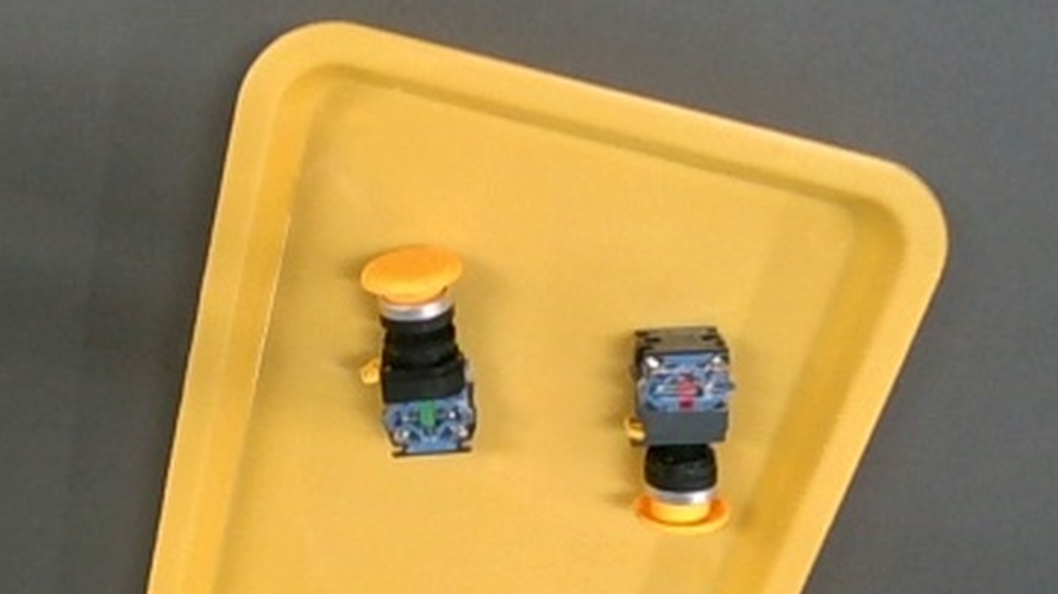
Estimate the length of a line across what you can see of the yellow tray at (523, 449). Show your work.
Actual span ≈ 26.2 cm
Edge pixels: (190, 366), (826, 525)
Apparent span = √((826 − 190)² + (525 − 366)²) = 656 px
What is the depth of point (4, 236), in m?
0.471
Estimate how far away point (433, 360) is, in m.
0.441
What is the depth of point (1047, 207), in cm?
43.0
